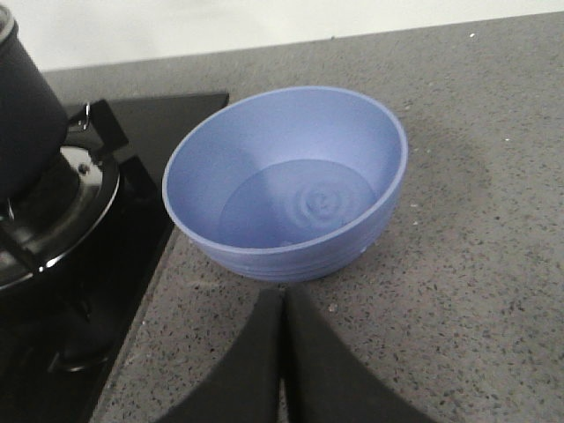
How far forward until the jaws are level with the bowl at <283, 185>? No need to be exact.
21 centimeters
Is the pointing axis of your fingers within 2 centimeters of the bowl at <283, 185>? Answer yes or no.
no
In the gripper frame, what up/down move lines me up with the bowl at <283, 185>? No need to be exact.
down 3 centimeters
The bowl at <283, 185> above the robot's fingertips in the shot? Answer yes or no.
yes
